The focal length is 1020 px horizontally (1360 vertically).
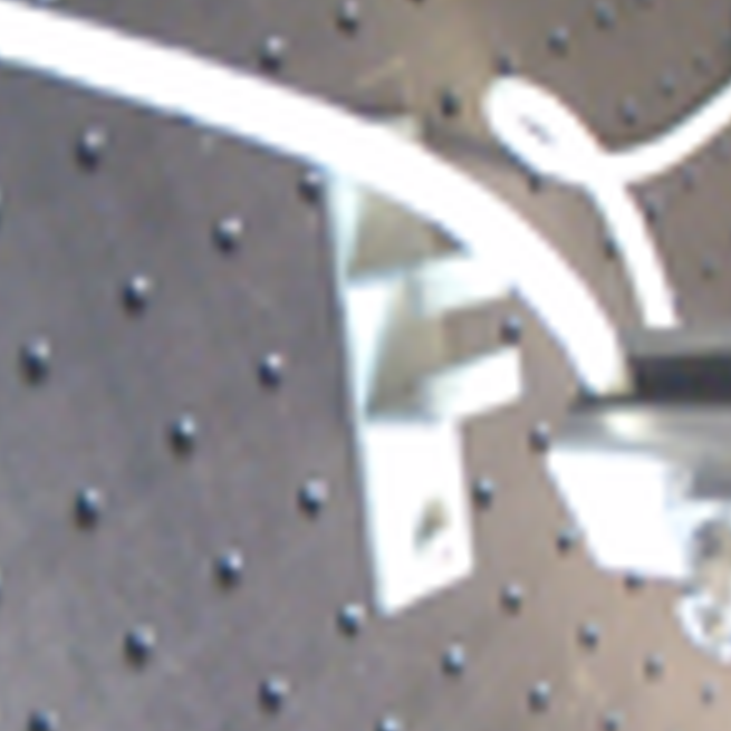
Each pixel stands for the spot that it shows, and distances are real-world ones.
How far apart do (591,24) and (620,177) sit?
0.04 metres

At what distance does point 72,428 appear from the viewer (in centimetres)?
19.4

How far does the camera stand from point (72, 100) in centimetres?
19.6

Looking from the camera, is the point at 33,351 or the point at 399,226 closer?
the point at 33,351

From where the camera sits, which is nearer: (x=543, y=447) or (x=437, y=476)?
(x=437, y=476)

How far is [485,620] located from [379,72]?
0.11 metres

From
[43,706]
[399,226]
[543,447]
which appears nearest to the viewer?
[43,706]

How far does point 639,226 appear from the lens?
1.003 ft

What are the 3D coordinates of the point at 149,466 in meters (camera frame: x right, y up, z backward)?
(-0.044, -0.015, -0.204)

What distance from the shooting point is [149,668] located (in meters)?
0.20

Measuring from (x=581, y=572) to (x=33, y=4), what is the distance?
0.18 m

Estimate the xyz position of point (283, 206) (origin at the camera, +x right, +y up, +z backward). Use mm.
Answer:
(-18, 26, -226)

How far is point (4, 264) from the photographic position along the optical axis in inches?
7.35

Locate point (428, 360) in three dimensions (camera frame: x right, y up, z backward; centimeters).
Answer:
(1.5, 0.1, -24.3)

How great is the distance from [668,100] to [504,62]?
75 millimetres

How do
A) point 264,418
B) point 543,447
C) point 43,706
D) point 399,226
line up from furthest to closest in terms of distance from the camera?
point 543,447
point 399,226
point 264,418
point 43,706

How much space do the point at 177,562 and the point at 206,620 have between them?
1.1 centimetres

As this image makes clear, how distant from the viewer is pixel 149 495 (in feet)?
0.67

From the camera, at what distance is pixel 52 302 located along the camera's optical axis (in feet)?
0.63

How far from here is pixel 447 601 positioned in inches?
9.89

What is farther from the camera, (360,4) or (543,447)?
(543,447)

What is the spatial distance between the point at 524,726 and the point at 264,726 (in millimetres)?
83

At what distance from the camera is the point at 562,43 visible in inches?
11.43
